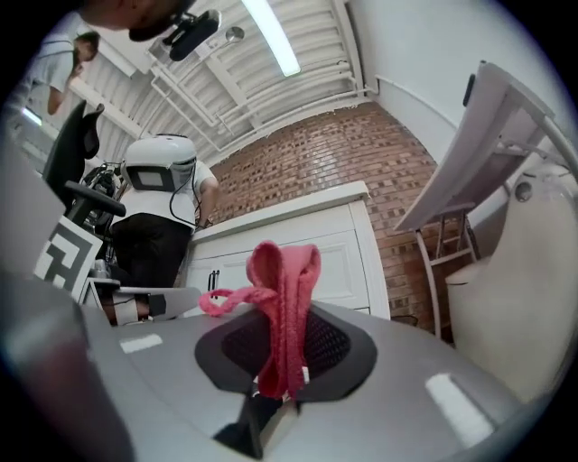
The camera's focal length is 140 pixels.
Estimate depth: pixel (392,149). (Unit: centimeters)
Approximately 93 cm
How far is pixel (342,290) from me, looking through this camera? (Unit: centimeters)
Approximately 34 cm
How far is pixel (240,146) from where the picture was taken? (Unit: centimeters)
Approximately 186 cm
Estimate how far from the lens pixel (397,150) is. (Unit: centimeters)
Approximately 90 cm
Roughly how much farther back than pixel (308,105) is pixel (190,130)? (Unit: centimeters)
Approximately 22 cm
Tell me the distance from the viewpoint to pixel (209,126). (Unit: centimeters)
Approximately 160 cm
